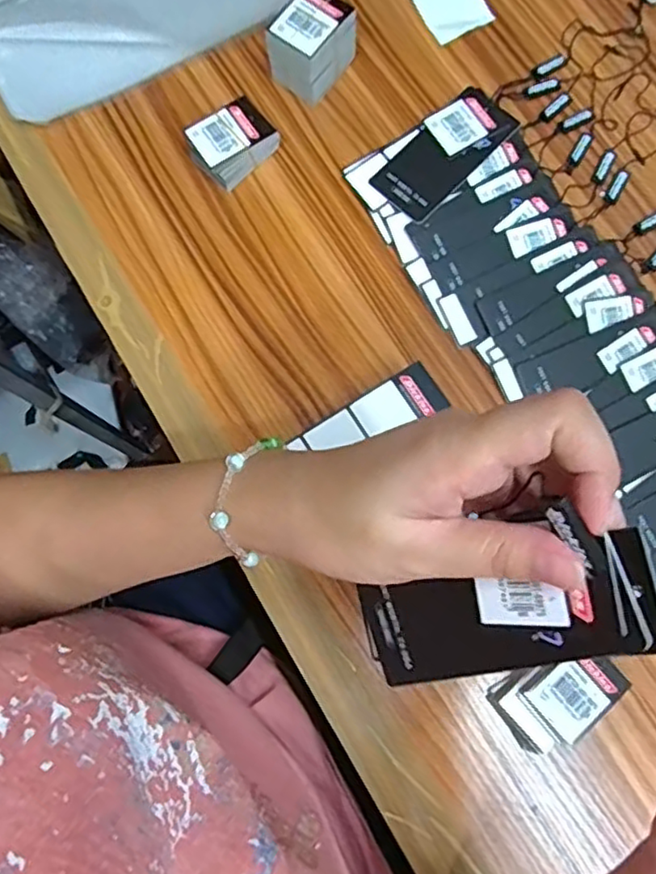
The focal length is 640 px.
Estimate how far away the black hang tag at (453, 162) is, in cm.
45.1
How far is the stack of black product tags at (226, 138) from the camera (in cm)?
44.8
